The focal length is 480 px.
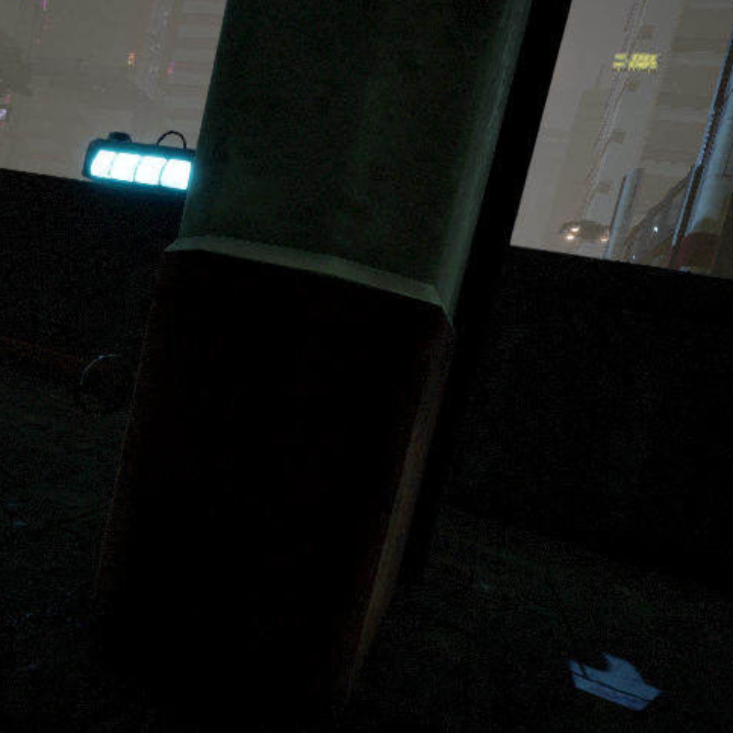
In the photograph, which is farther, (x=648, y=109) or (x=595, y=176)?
(x=595, y=176)

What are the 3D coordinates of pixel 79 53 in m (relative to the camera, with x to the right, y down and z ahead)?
(-43.12, -46.75, 70.97)

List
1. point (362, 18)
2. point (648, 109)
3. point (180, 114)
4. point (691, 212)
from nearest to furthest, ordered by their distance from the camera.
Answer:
point (362, 18)
point (691, 212)
point (648, 109)
point (180, 114)

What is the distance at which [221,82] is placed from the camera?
1.31 m

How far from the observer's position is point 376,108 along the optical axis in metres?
1.12

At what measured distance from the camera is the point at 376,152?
1.13m

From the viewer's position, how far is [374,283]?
114 centimetres

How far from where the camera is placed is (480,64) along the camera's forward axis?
1.21 metres

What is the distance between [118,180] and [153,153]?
1.44 feet

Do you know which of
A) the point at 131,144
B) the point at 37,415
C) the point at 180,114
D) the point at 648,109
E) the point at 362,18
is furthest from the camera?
the point at 180,114

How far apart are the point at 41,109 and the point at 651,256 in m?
85.0

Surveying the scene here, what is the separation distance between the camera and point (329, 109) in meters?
1.14

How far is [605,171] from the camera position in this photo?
61062mm

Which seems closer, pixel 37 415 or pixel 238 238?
pixel 238 238

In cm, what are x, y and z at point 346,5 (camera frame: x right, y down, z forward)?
(-5, -83, 114)

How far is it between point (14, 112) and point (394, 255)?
83.3 meters

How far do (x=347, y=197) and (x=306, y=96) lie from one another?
0.27 metres

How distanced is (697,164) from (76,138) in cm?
8135

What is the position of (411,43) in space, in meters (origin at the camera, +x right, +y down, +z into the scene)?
(0.09, -0.73, 1.14)

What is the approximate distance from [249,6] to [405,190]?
2.08 ft

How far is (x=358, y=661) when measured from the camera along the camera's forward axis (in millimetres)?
1331

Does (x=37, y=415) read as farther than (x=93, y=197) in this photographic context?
No

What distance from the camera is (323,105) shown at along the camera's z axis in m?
1.14
